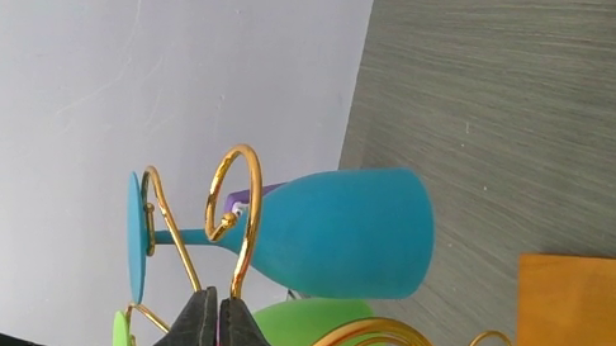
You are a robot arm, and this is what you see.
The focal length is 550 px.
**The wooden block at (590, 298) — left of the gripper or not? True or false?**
false

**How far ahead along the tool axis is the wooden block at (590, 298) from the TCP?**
14 cm

